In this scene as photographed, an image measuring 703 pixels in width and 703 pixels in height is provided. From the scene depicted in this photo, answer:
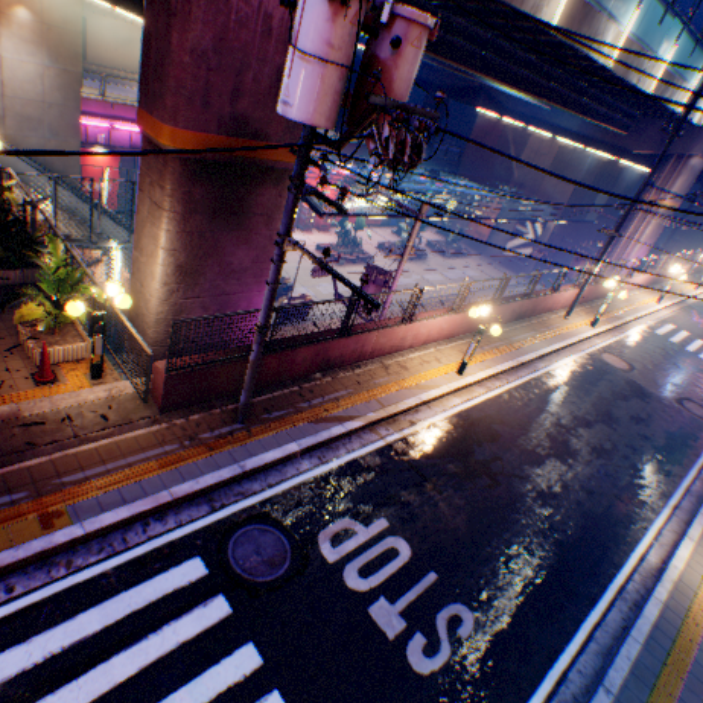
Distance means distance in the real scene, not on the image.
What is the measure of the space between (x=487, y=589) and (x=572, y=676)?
67.6 inches

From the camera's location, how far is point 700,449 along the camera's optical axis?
15.8 metres

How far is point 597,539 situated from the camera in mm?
10841

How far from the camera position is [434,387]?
1376cm

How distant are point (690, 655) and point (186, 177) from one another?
1249cm

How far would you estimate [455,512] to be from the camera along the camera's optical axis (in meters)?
10.2

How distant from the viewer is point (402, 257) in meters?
16.0

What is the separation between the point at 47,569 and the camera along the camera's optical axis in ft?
22.6

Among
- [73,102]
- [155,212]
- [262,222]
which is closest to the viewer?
[155,212]

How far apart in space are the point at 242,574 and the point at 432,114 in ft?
24.0

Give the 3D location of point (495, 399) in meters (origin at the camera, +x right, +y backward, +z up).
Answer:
(4.29, -14.62, -1.43)

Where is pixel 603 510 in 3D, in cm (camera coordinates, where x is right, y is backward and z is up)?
(601, -1175, -380)

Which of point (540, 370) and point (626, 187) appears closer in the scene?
point (540, 370)

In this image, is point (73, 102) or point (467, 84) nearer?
point (73, 102)

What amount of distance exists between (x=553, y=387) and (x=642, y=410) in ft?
11.4

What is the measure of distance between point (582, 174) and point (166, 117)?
43.0 meters

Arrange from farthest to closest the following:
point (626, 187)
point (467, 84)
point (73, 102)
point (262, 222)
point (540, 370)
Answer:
point (626, 187) → point (467, 84) → point (73, 102) → point (540, 370) → point (262, 222)

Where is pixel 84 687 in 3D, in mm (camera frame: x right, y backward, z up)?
(-3245, -5925, -4075)

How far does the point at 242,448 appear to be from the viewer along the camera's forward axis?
9.65 m

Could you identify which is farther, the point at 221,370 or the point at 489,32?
the point at 489,32

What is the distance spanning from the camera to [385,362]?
14.1 metres

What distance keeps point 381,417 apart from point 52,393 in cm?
697

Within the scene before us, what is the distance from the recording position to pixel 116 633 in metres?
6.50
